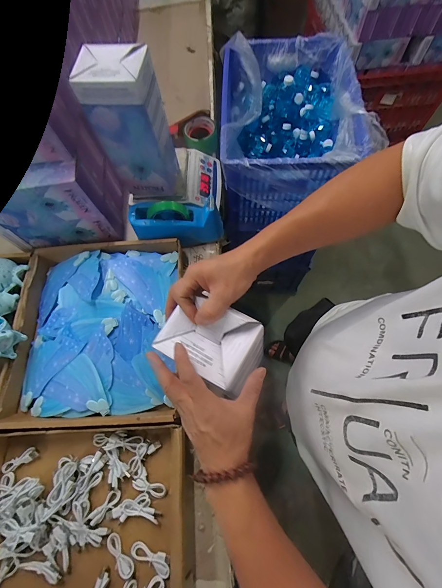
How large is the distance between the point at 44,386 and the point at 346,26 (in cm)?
190.1

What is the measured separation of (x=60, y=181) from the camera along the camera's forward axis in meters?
0.498

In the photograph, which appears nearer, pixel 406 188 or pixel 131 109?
pixel 406 188

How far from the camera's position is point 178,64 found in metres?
0.993

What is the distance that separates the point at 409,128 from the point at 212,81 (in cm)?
138.3

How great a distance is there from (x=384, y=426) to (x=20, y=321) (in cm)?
67.8

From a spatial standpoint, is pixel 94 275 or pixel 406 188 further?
pixel 94 275

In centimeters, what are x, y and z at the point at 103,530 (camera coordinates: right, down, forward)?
(-20.0, 40.5, 46.5)

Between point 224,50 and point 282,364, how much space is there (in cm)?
120.4

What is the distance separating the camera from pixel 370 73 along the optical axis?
1.357 metres

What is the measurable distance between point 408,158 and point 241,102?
84.3 centimetres

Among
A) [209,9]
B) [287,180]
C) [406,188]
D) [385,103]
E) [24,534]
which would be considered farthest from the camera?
[385,103]

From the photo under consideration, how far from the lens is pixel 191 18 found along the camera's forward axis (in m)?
1.114

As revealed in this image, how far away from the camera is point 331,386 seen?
11.18 inches

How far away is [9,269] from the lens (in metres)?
0.615

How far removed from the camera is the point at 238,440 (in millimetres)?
284

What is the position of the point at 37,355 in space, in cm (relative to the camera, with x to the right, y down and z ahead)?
(-38.3, 12.9, 56.7)

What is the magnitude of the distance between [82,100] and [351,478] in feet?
2.093

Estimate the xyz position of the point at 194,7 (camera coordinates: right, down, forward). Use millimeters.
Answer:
(-110, -1211, 1147)

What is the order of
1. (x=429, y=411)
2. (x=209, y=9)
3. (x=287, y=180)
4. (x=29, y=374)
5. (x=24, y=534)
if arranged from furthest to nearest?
(x=209, y=9)
(x=287, y=180)
(x=29, y=374)
(x=24, y=534)
(x=429, y=411)

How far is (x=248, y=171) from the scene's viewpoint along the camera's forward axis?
65.4 centimetres

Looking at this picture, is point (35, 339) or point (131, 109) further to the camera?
point (35, 339)

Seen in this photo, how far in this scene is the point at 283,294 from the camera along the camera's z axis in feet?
4.336
